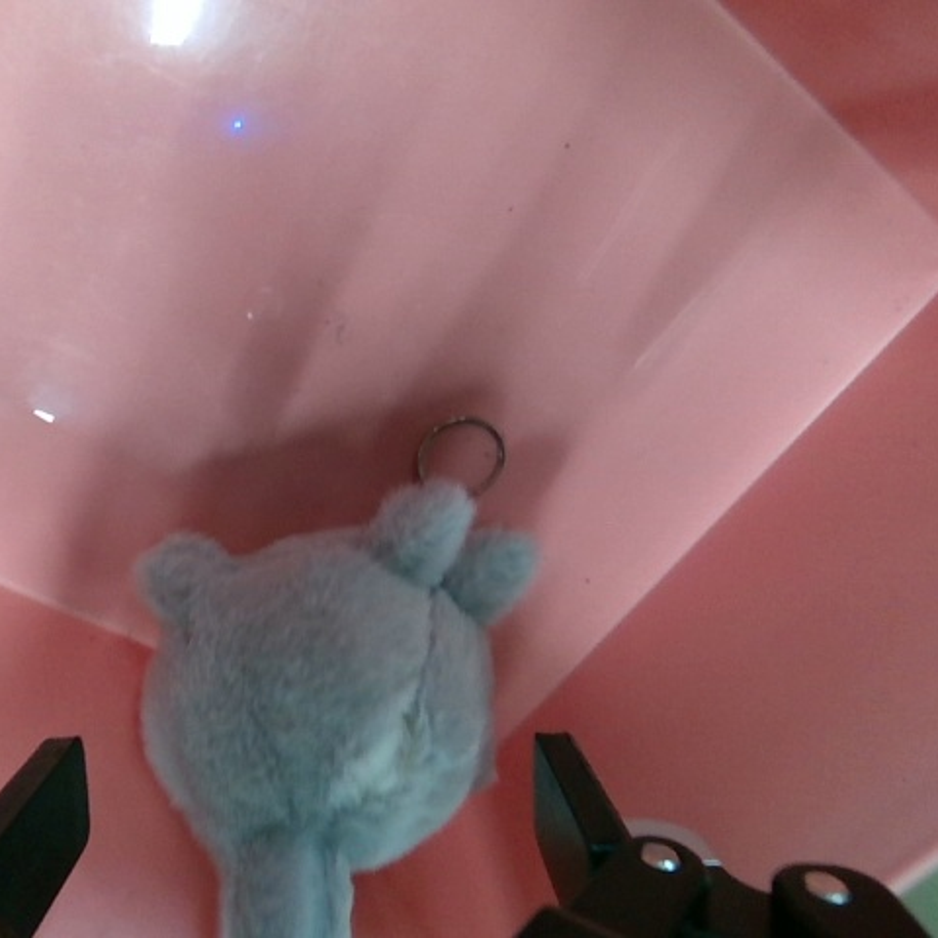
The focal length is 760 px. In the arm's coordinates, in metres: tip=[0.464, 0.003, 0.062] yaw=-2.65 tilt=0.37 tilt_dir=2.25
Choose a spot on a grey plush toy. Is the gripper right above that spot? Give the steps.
Grey plush toy: at (319, 733)
Spot straight below the gripper: (310, 746)
Gap right in the picture ~ 0.002 m
Gap up in the picture ~ 0.001 m
Picture right, in the arm's axes = (cos(yaw), sin(yaw)) = (cos(-2.65), sin(-2.65)) = (-0.882, -0.472)
Picture up, in the arm's axes = (-sin(yaw), cos(yaw)) = (0.472, -0.882)
Move = gap right * picture right + gap up * picture up = 0.002 * (-0.882, -0.472) + 0.001 * (0.472, -0.882) = (-0.001, -0.002) m
New position = tip + move = (0.464, 0.003) + (-0.001, -0.002) = (0.463, 0.001) m
Length of the move = sqrt((-0.001)**2 + (-0.002)**2) = 0.002 m
Lined up (within 0.02 m)? 0.002 < 0.02, so yes
